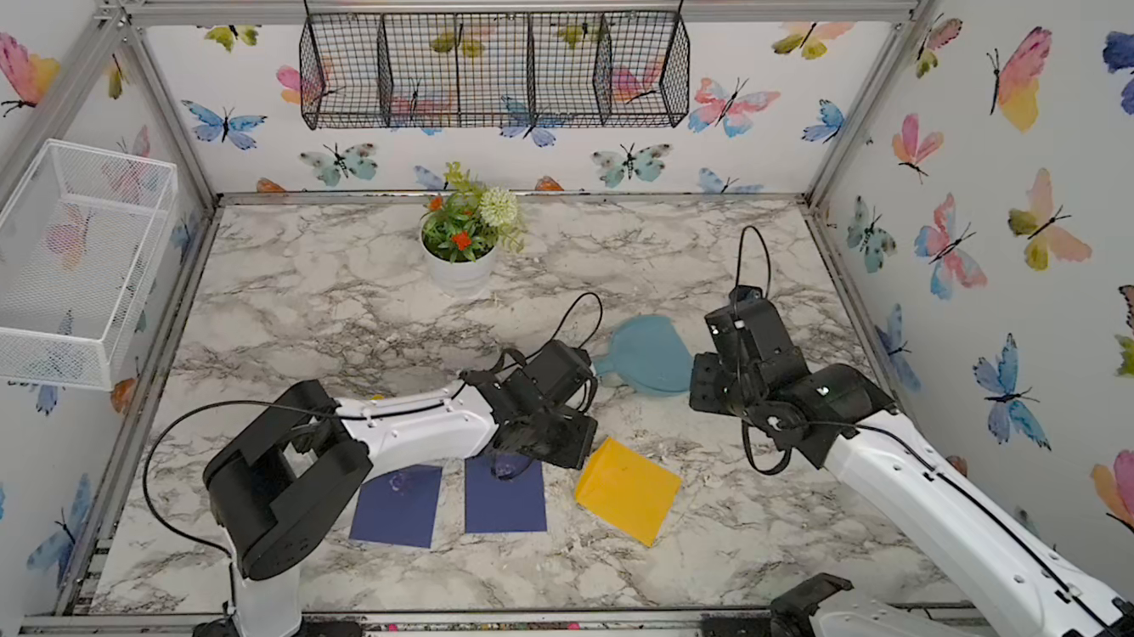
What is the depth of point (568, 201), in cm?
125.1
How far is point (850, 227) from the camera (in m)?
1.176
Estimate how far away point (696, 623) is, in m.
0.787
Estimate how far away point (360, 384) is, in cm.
99.1
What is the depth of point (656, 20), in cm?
95.0
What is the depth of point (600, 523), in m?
0.855
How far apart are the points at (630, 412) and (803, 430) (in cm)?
43.2
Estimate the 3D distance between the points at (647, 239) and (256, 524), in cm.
88.0
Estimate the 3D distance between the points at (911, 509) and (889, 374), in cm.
67.0
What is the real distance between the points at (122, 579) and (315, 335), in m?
0.411
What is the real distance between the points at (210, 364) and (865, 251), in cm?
112.6
